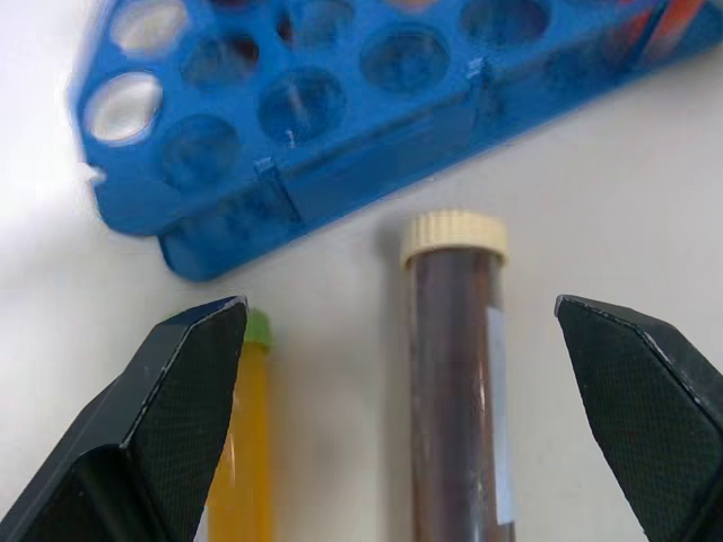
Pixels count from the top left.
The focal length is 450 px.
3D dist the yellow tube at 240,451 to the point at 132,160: 3.7 in
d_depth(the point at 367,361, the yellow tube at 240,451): 1.0 in
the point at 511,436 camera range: 5.5 in
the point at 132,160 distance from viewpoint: 5.5 in
